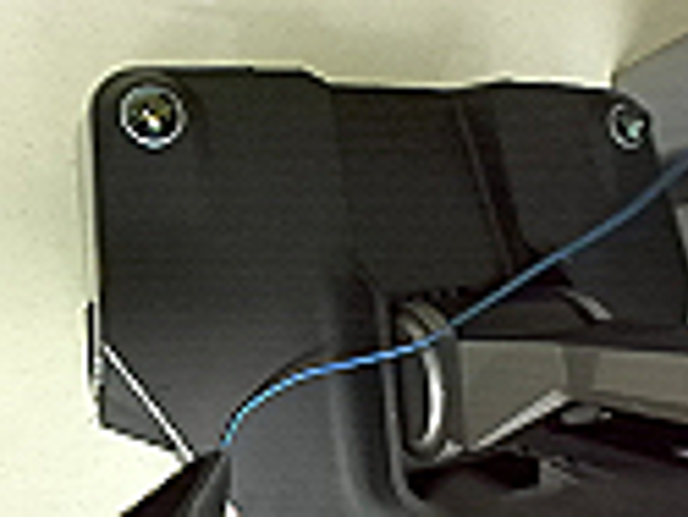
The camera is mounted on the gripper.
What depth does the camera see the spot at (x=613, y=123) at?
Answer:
24.1 in
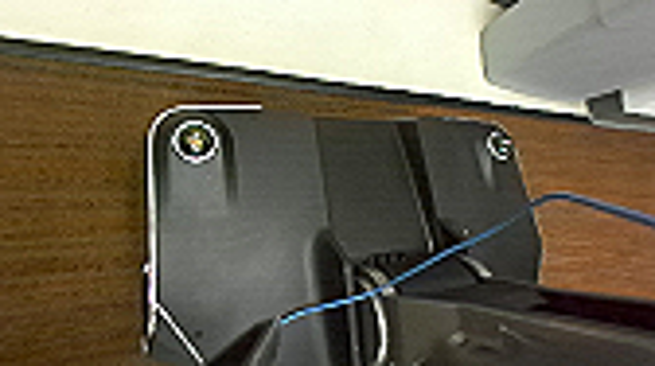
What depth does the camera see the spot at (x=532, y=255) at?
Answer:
25.2 in
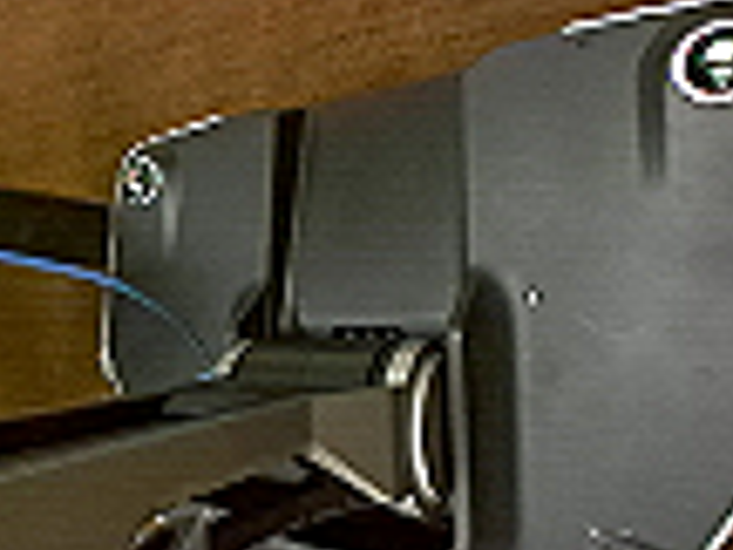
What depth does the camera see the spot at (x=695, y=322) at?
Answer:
16.6 in
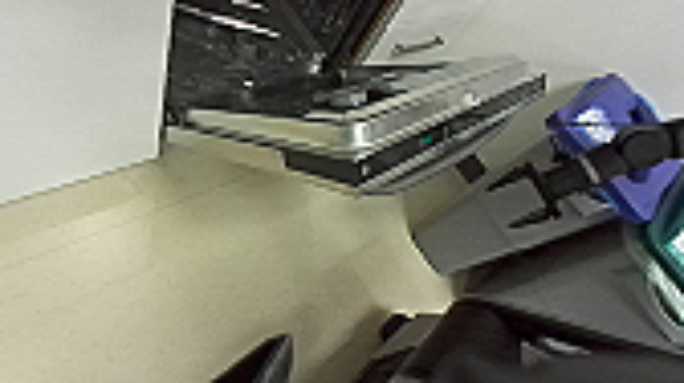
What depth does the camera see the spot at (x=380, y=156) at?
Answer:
20.2 in
